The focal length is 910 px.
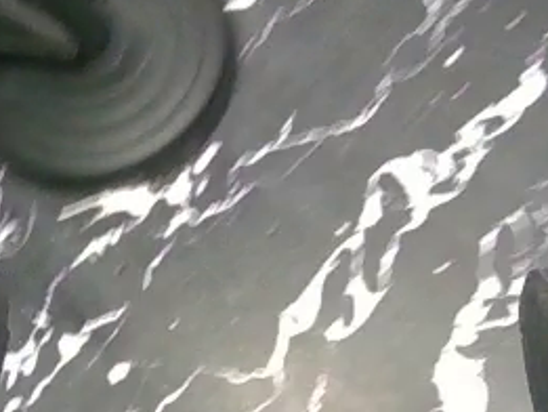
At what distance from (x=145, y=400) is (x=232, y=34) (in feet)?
0.488

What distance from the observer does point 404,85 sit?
36.1cm

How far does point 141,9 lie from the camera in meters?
0.362

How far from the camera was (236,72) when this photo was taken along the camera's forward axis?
36.8 centimetres

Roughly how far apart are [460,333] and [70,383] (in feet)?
0.468

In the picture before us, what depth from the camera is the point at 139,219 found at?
352mm

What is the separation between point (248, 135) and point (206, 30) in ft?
0.146

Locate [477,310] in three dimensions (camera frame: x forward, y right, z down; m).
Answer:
(0.332, 0.075, 0.038)

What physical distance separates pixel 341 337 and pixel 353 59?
4.40 inches

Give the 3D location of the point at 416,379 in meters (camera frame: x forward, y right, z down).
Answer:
(0.326, 0.051, 0.062)

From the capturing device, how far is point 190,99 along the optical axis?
1.153 ft

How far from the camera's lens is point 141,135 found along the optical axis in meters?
0.347

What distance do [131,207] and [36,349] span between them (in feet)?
0.207

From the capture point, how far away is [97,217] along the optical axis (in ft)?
1.158

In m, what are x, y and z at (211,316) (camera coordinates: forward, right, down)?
(0.339, -0.023, 0.040)

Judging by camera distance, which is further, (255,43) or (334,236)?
(255,43)

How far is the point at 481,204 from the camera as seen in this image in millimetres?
343

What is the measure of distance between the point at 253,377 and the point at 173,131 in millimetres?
97

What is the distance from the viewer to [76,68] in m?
0.356
